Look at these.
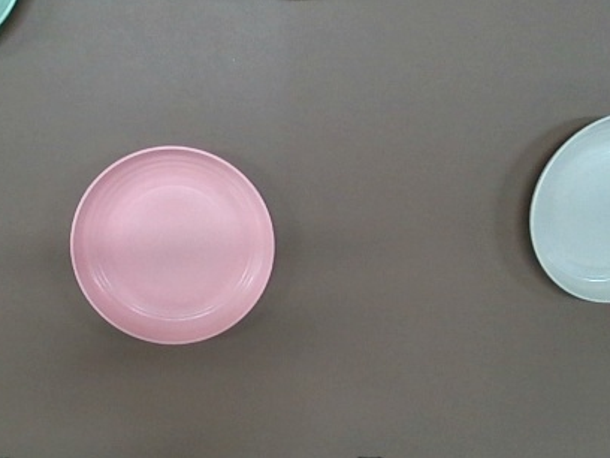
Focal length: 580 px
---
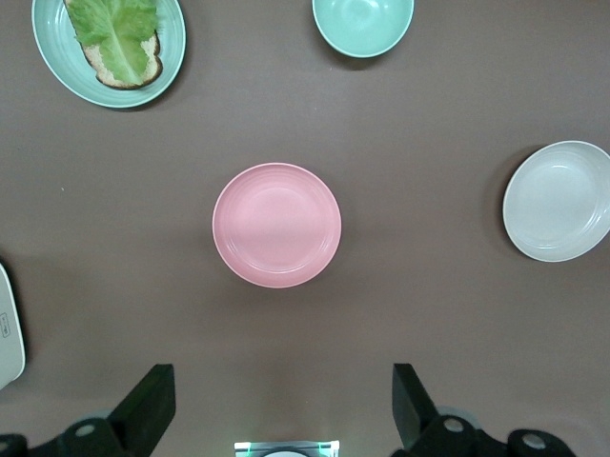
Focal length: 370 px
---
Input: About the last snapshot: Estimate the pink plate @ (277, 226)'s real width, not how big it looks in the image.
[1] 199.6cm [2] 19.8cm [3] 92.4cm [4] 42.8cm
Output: 2
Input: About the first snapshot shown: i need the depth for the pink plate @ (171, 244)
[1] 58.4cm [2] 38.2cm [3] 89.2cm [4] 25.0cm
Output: 1
